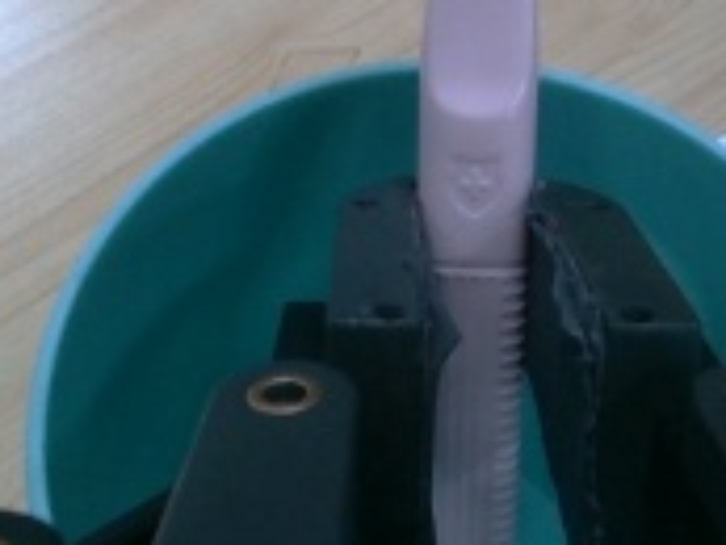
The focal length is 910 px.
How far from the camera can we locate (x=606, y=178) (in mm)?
119

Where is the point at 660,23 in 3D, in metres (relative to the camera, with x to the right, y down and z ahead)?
(0.087, -0.073, 0.259)

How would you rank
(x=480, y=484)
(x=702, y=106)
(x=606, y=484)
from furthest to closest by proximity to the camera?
(x=702, y=106) → (x=480, y=484) → (x=606, y=484)

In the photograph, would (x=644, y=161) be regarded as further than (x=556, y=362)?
Yes

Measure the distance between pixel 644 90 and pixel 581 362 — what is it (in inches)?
7.23

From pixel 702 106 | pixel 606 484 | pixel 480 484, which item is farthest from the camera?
pixel 702 106

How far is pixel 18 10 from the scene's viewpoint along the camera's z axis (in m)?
0.26

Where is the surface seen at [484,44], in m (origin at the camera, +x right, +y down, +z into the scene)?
(0.012, -0.023, 0.089)

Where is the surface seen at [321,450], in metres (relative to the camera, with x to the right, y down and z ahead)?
(-0.003, 0.013, 0.069)

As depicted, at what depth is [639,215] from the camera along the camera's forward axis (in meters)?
0.12

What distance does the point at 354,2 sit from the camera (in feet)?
0.86

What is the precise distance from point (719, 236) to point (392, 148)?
0.04 meters

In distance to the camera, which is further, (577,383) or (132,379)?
(132,379)

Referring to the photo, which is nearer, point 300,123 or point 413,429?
point 413,429

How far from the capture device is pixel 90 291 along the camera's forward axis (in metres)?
0.10

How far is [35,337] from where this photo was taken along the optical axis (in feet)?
0.67

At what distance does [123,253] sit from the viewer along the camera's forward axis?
0.11m

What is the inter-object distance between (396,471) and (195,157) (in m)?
0.05

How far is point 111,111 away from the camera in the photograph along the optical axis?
238 millimetres

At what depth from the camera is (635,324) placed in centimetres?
7.7

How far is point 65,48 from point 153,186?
0.16 m

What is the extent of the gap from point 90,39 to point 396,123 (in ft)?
0.56
